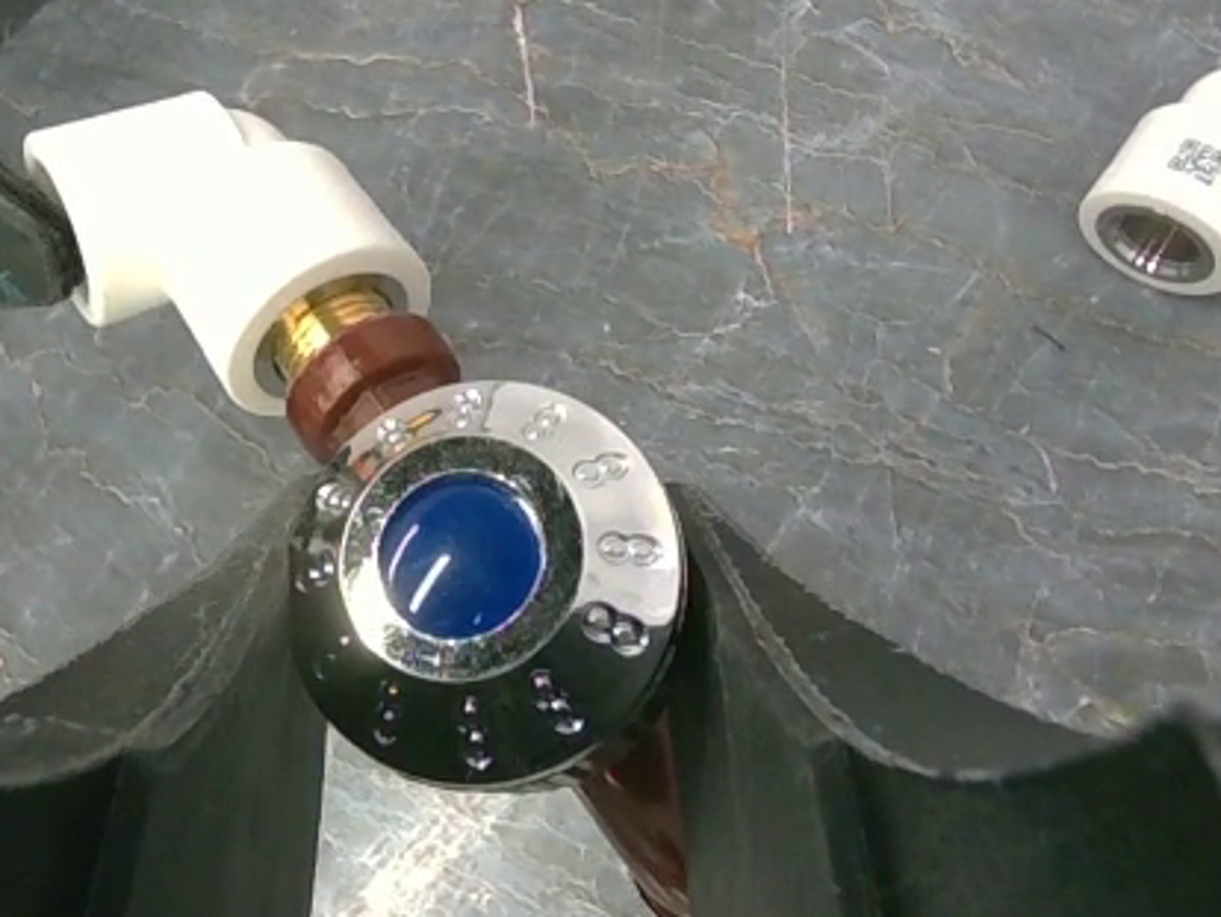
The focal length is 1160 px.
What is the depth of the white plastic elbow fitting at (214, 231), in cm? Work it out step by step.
Real size ≈ 4.7 cm
Opposite edges: (90, 320), (325, 152)
Apparent size = √((325 − 90)² + (320 − 152)²) = 289 px
Distance = focal length × real size / apparent size = 1160 × 4.7 / 289 = 18.9 cm
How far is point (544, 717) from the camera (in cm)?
11.6
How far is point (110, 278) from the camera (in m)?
0.181
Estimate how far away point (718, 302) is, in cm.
31.7
